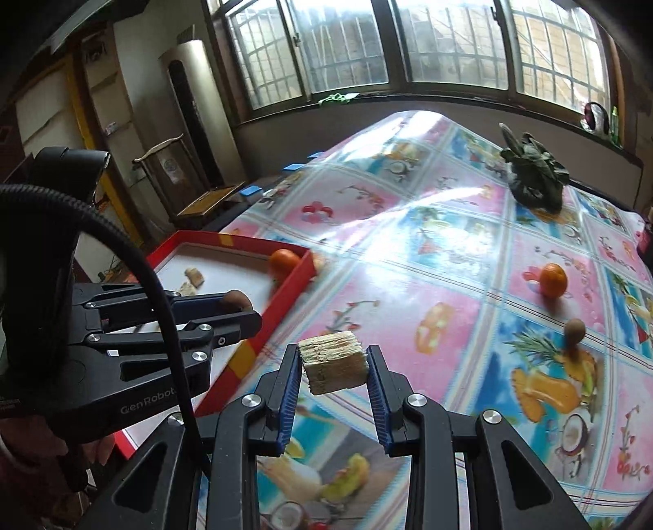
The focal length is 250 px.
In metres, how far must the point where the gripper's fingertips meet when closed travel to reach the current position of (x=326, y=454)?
0.072

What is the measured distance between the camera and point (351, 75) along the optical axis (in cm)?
116.2

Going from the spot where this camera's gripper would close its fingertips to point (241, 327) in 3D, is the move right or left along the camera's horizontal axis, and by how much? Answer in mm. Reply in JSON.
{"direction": "left", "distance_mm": 57}

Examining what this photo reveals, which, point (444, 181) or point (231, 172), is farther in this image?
point (231, 172)

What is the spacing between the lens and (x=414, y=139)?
1.295 feet

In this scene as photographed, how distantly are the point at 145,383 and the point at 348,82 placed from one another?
1.790 metres

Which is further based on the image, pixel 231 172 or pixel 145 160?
pixel 231 172

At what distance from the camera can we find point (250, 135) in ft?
5.309

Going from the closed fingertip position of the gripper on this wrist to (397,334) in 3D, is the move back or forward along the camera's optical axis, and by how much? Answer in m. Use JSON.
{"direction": "forward", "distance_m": 0.066}

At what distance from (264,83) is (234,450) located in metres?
2.314

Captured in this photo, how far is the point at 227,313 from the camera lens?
16.3cm

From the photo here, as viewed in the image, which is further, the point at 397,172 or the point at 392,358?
the point at 397,172

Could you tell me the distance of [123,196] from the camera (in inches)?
51.40

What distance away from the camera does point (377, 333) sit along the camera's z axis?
0.201 meters

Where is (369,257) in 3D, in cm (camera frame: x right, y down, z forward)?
(4.4, -3.5, 27.0)

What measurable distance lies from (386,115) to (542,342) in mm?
1349

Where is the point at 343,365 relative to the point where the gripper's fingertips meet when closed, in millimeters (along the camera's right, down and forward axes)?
(5, -3, -22)

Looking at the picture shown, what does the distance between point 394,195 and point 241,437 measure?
36.0 cm

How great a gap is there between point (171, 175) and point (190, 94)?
623 mm

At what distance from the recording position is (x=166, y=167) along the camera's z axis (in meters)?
1.283

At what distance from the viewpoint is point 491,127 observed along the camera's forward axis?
0.808m

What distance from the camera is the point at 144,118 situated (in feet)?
3.782

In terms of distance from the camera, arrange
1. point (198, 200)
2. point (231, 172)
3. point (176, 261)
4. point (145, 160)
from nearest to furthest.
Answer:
1. point (176, 261)
2. point (145, 160)
3. point (198, 200)
4. point (231, 172)

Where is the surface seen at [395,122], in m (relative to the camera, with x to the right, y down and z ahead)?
(0.143, -0.358, 0.437)

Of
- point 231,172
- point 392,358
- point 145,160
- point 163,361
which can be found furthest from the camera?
point 231,172

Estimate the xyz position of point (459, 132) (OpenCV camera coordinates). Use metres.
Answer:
(0.279, -0.337, 0.408)

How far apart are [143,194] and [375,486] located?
7.003 ft
